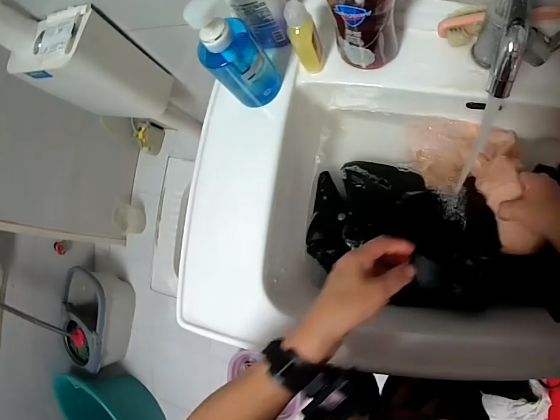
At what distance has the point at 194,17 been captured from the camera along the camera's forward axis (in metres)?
0.343

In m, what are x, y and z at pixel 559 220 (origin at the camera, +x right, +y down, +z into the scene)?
(0.301, 0.021, 0.327)

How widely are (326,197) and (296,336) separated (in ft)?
0.877

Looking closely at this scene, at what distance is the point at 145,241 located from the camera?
1573 mm

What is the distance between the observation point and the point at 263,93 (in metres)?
0.477

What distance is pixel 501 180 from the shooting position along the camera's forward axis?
0.416 meters

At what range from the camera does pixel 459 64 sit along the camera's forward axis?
1.448 ft

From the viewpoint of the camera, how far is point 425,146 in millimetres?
524

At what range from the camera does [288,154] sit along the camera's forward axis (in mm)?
515

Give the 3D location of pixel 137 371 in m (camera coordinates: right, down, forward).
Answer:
(-0.689, 0.716, 1.485)

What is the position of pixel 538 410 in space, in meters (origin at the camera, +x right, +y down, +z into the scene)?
(0.556, 0.523, 0.649)

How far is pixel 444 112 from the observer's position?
48.8 centimetres

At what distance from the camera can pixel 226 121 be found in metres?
0.527
